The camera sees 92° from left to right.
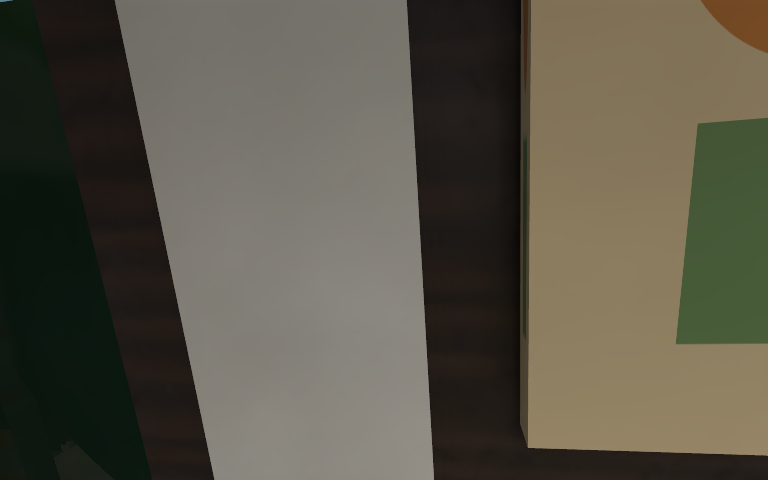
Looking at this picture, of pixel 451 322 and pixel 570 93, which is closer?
pixel 570 93

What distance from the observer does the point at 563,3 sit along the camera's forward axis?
8.06 inches

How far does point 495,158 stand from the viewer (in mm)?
261

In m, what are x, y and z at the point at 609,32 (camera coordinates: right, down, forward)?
(0.124, -0.114, 0.205)

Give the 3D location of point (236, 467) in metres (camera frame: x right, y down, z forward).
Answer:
(-0.139, 0.214, 0.352)

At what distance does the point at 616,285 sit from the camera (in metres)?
0.235

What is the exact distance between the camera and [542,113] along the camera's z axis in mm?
218

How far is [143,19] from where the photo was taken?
10.65 inches

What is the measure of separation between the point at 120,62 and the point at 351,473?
0.420 metres

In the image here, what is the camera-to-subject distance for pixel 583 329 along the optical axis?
0.801 feet

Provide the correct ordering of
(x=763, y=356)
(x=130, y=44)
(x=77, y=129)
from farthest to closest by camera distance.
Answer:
1. (x=77, y=129)
2. (x=130, y=44)
3. (x=763, y=356)

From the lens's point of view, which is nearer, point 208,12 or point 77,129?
point 208,12

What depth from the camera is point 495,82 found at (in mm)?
250

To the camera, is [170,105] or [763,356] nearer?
[763,356]

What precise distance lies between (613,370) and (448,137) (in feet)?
0.628

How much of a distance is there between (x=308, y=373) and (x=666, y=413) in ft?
0.861

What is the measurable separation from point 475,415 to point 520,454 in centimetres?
5.1

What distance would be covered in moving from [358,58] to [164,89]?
149mm

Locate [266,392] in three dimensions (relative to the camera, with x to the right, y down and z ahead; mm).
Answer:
(-103, 134, 329)

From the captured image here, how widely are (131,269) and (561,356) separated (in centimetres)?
39.7

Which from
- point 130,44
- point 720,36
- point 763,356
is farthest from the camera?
point 130,44

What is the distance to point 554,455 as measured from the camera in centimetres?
30.6

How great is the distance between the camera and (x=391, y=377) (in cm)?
31.0
